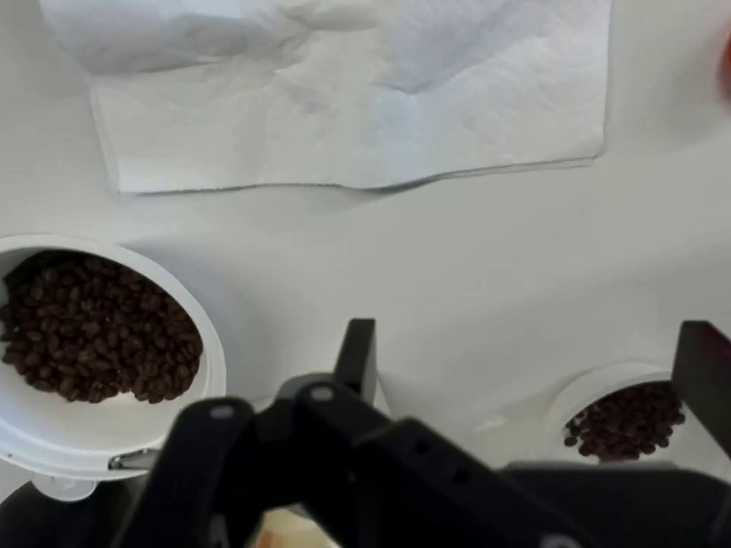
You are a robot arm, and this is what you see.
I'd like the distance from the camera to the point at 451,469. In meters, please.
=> 0.09 m
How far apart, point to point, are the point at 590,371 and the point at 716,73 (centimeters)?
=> 21 cm
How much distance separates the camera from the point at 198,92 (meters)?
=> 0.30 m
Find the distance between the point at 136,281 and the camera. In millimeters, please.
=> 346 mm
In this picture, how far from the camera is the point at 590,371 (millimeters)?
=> 388 mm
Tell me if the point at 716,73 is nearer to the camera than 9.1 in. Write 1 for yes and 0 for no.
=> 0
